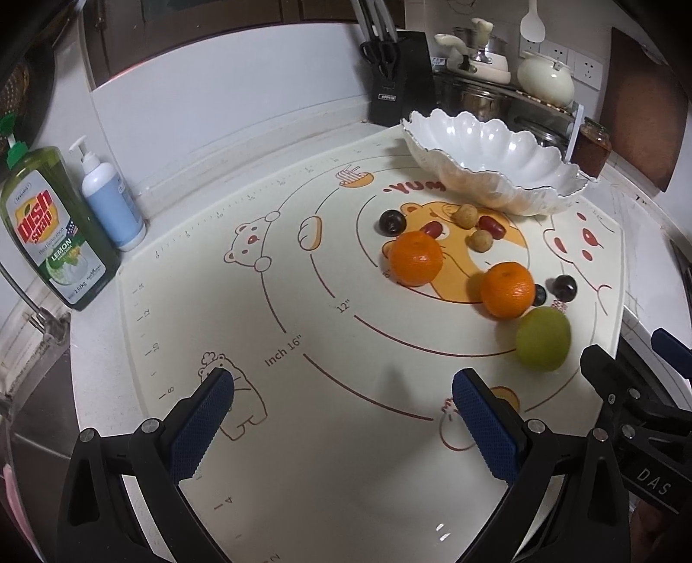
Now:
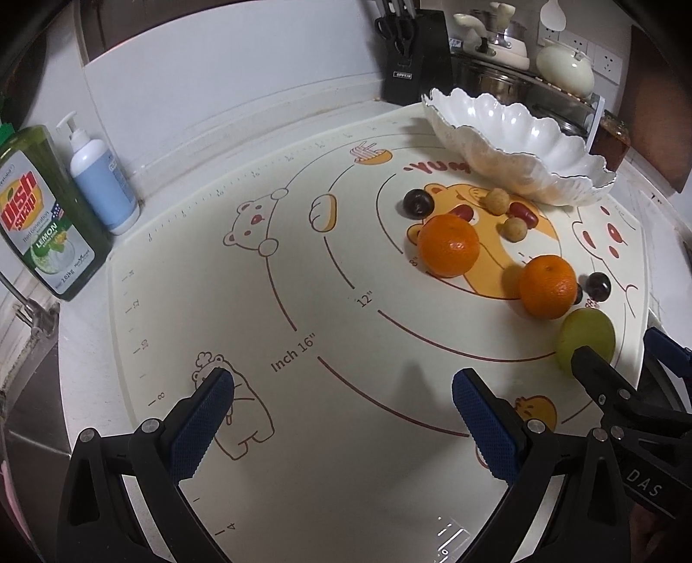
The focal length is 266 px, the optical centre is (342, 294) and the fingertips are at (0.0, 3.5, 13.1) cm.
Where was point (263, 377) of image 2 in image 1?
[258, 371]
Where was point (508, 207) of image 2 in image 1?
[477, 220]
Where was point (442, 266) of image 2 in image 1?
[410, 277]
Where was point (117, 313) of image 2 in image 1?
[129, 321]
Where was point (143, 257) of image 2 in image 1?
[152, 271]
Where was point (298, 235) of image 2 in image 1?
[288, 253]
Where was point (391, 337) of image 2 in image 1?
[364, 336]
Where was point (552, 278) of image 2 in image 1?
[508, 282]
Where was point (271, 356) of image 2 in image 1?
[265, 354]
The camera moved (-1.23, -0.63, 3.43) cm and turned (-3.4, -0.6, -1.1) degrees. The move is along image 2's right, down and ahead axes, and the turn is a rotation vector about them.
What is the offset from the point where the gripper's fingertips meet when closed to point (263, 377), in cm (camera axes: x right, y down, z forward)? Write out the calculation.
Same point in image 1: (258, 371)
Lens distortion: small
Corrected for the turn = (258, 371) rotated by (3.4, 0.6, 1.1) degrees = (261, 352)
Disparity in y = 352 - 377 = -25 px
Pixels from centre = 352 - 294 = 58 px
Depth = (focal length * move down - pixels from centre * move ahead) / disparity = (266 * (-0.63) - 58 * 3.43) / (-25) = (-167.58 - 198.94) / (-25) = -366.52 / (-25) = 14.7 cm
Right of the camera ≈ -4.7 cm
Down from the camera ≈ 4.9 cm
From the fingertips = (right, down, depth) - fingertips = (-4.7, 4.9, 14.7) - (0.0, 3.5, 13.1) = (-4.7, 1.4, 1.6) cm
Is that point where the fingertips would close? no
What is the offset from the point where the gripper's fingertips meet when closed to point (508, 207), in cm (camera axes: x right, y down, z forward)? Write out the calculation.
Same point in image 1: (477, 220)
Lens distortion: too large to triangulate
Depth ≈ 21.2 cm
Right of the camera ≈ 16.0 cm
Down from the camera ≈ -8.4 cm
From the fingertips = (right, down, depth) - fingertips = (16.0, -8.4, 21.2) - (0.0, 3.5, 13.1) = (16.0, -11.9, 8.1) cm
Is that point where the fingertips would close? no
